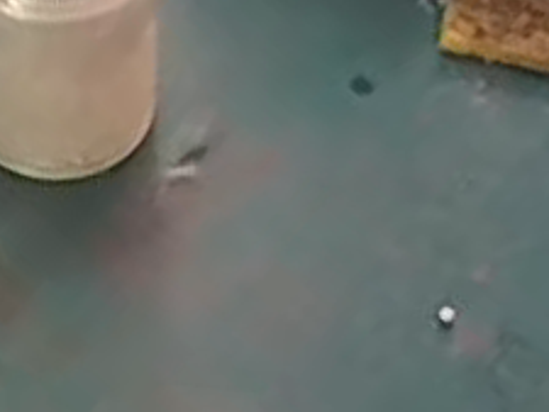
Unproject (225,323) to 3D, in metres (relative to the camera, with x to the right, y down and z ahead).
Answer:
(-0.012, 0.029, 0.393)

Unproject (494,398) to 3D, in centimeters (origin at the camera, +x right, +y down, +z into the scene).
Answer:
(5.4, 4.7, 39.0)

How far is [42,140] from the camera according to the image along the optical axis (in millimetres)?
402

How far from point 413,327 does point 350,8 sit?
10.9 cm

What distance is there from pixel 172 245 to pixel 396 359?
2.55 inches

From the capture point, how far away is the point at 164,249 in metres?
0.41

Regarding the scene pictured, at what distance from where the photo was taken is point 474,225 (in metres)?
0.42

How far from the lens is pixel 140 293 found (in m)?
0.40

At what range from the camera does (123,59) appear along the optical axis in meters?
0.38

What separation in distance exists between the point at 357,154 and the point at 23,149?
9.1cm

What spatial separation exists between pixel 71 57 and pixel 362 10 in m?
0.12

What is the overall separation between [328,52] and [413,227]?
63mm

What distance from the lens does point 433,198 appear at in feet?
1.38

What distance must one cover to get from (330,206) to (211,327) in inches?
1.97

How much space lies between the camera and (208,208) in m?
0.41

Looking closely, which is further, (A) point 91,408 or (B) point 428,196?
(B) point 428,196

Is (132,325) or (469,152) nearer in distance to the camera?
(132,325)

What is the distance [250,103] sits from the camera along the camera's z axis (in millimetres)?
434

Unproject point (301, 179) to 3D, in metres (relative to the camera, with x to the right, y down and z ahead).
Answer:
(0.007, -0.007, 0.422)

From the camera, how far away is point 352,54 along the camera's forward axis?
449 mm

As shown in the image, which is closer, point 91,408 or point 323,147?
point 91,408
